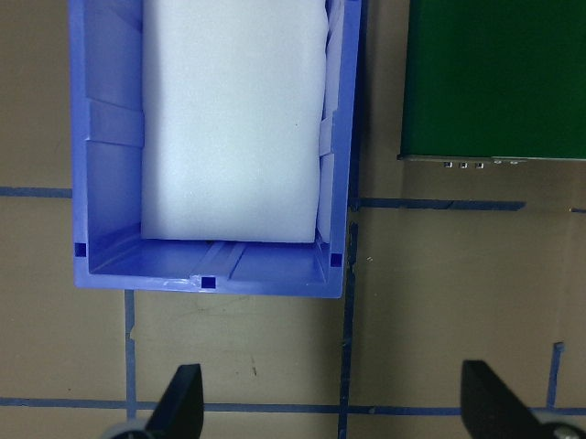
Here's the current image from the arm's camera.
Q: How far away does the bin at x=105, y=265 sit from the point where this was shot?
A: 33 cm
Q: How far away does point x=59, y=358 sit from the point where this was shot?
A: 47 cm
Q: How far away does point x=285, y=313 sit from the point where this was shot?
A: 47 cm
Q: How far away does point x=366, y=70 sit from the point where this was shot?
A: 43 cm
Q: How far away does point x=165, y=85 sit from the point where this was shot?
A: 40 cm
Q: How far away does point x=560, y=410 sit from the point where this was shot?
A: 48 cm
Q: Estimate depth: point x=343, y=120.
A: 30 cm
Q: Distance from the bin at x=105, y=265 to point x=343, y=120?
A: 21 cm
